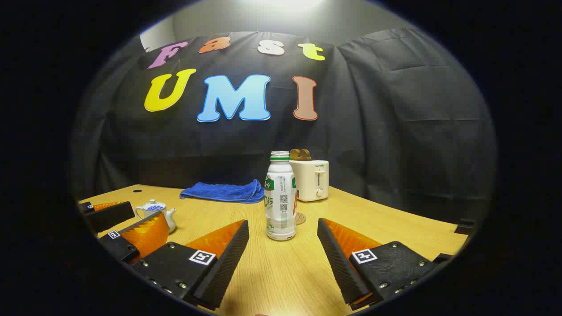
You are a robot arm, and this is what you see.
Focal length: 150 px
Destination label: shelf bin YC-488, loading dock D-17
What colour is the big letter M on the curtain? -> Light blue
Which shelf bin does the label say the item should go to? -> The label says it should go to shelf bin YC-488.
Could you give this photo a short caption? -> A white bottle stands on a wooden table between gripper fingers, with colourful letters on a dark curtain behind it.
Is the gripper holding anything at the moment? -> No, it isn't holding anything
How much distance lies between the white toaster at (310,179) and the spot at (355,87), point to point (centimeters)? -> 73.9 cm
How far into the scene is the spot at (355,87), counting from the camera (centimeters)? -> 70.8 cm
